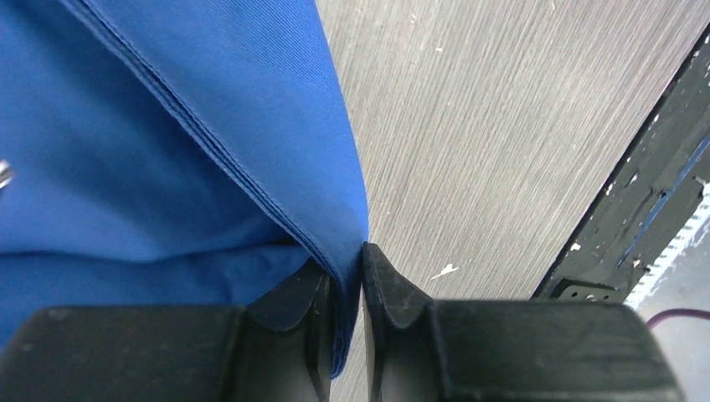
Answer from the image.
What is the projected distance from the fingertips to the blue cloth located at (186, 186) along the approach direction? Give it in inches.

1.8

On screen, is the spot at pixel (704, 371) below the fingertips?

yes

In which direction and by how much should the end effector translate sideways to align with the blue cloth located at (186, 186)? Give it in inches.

3.4 to the left

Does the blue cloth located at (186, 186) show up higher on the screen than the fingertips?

yes

